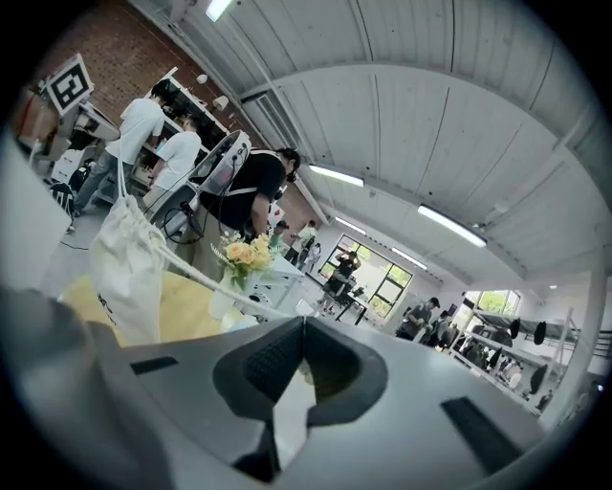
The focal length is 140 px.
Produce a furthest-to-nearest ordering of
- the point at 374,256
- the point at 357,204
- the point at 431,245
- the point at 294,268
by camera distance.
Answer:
the point at 374,256
the point at 357,204
the point at 431,245
the point at 294,268

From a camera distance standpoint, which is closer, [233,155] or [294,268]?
[233,155]

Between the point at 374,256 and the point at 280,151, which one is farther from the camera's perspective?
the point at 374,256

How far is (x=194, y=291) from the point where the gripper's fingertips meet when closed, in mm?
556

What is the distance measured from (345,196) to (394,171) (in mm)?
2061

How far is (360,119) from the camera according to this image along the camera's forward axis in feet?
5.087

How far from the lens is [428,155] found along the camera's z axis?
1.359 meters

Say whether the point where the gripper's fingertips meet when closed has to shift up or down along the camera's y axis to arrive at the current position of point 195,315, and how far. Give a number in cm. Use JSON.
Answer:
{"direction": "down", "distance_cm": 16.6}

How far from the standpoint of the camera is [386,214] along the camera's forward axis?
11.455ft

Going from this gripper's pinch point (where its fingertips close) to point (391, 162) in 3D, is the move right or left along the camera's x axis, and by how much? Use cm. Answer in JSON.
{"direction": "right", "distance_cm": 133.7}

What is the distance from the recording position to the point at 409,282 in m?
4.571

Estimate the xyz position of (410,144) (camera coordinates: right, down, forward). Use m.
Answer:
(1.346, -1.328, 1.423)

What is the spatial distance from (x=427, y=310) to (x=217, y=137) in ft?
16.078

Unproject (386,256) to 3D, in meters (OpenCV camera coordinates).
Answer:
(2.835, 0.394, 4.819)

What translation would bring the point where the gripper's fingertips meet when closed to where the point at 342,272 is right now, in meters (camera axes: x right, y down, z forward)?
(0.882, 0.611, 3.450)

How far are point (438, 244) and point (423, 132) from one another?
9.354 ft

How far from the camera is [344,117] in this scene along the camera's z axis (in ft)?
5.445

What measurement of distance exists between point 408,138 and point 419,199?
1.170 metres

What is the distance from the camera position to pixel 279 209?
3.651m

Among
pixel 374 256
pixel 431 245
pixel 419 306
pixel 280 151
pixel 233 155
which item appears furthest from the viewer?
pixel 374 256

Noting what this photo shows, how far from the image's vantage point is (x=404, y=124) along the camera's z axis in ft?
4.050

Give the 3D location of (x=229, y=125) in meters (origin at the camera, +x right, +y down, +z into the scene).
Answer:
(-1.325, -2.038, 1.840)

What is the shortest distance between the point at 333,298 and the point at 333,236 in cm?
274.5

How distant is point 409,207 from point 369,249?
269.9cm

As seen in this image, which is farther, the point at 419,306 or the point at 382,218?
the point at 382,218

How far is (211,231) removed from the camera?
829 millimetres

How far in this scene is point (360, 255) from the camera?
16.794 feet
